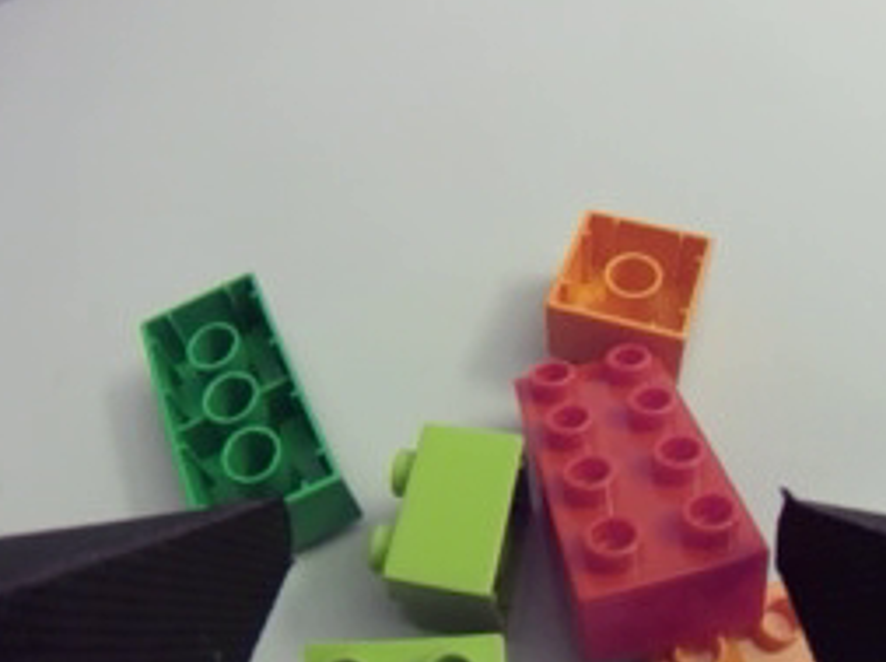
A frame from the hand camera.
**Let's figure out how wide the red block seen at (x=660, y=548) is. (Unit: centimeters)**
3.1 cm

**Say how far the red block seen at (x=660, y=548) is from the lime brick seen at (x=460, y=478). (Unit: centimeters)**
3.8 cm

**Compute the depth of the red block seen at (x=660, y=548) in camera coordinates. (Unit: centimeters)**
12.2 cm

